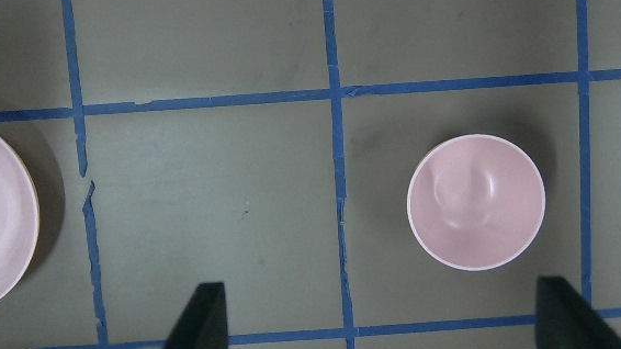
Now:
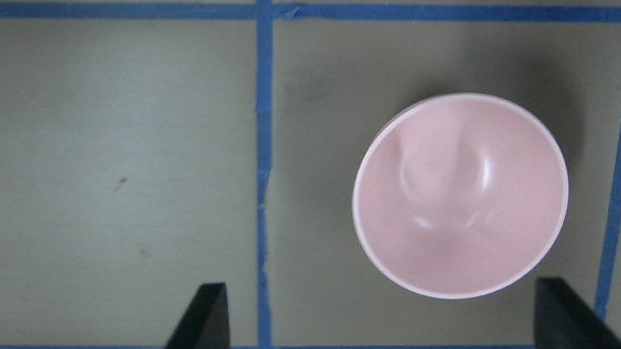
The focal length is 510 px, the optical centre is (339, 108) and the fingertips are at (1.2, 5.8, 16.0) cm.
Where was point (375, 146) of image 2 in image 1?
[416, 175]
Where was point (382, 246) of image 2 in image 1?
[429, 240]
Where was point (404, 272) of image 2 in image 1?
[445, 256]
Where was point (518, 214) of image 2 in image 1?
[515, 213]
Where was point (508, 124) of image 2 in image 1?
[501, 154]
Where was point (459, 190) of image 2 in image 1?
[474, 201]
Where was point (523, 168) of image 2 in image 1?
[515, 182]
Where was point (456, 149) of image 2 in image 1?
[470, 174]
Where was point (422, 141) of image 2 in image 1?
[446, 169]
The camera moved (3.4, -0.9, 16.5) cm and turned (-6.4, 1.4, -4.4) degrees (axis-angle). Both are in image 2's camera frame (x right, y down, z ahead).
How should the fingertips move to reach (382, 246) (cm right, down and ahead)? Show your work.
In image 1: (429, 240)
Lens distortion: small
Corrected for the turn = (429, 240) rotated by (6.4, -1.4, 4.4) degrees = (406, 186)
Shift in y = 186 - 246 = -60 px
Pixels from centre = 186 - 108 = 78 px
Depth = (focal length * move down - pixels from centre * move ahead) / shift = (510 * (-0.9) - 78 * 16.5) / (-60) = (-459 - 1287) / (-60) = -1746 / (-60) = 29.1 cm
Right of the camera = (x - centre x) * depth / focal length = (382 - 339) * 29.1 / 510 = 2.5 cm
Down from the camera = (y - centre y) * depth / focal length = (246 - 108) * 29.1 / 510 = 7.9 cm
Offset = (right, down, depth) - fingertips = (2.5, 7.9, 29.1) - (1.2, 5.8, 16.0) = (1.3, 2.1, 13.1) cm
Between the fingers? no
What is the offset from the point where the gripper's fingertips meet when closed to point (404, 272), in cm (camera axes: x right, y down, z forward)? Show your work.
In image 1: (445, 256)
Lens distortion: small
Corrected for the turn = (445, 256) rotated by (6.4, -1.4, 4.4) degrees = (420, 202)
Shift in y = 202 - 272 = -70 px
Pixels from centre = 202 - 108 = 94 px
Depth = (focal length * move down - pixels from centre * move ahead) / shift = (510 * (-0.9) - 94 * 16.5) / (-70) = (-459 - 1551) / (-70) = -2010 / (-70) = 28.7 cm
Right of the camera = (x - centre x) * depth / focal length = (404 - 339) * 28.7 / 510 = 3.7 cm
Down from the camera = (y - centre y) * depth / focal length = (272 - 108) * 28.7 / 510 = 9.2 cm
Offset = (right, down, depth) - fingertips = (3.7, 9.2, 28.7) - (1.2, 5.8, 16.0) = (2.5, 3.4, 12.7) cm
Between the fingers? no
